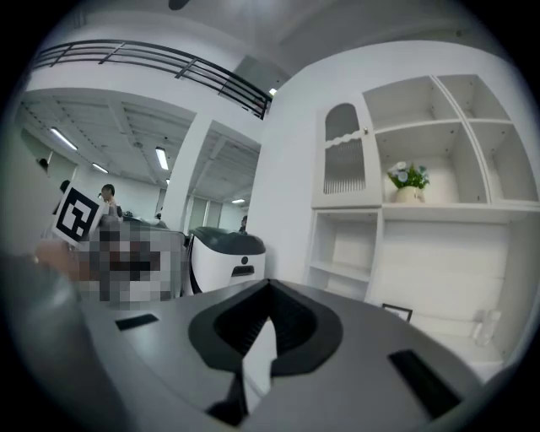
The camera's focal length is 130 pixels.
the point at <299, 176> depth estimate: 3.4 feet
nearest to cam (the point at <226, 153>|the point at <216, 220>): the point at <226, 153>
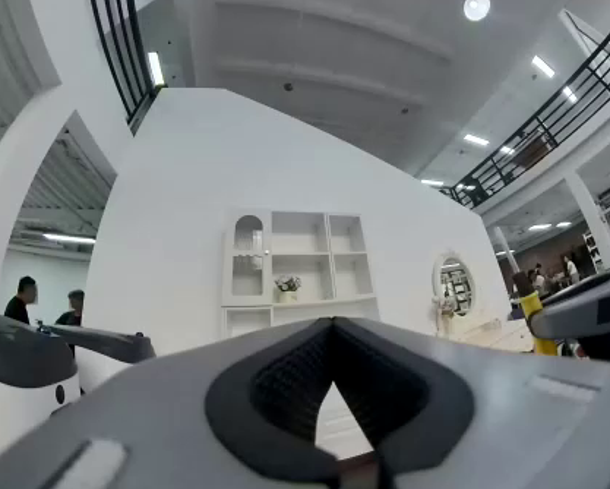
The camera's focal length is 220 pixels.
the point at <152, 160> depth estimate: 5.9 feet
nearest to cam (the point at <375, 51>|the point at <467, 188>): the point at <375, 51>
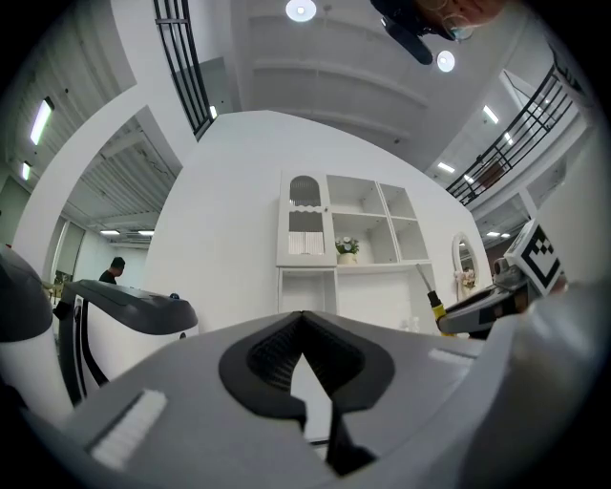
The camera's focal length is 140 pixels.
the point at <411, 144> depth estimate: 13.1 feet
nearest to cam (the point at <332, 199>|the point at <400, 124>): the point at <332, 199>
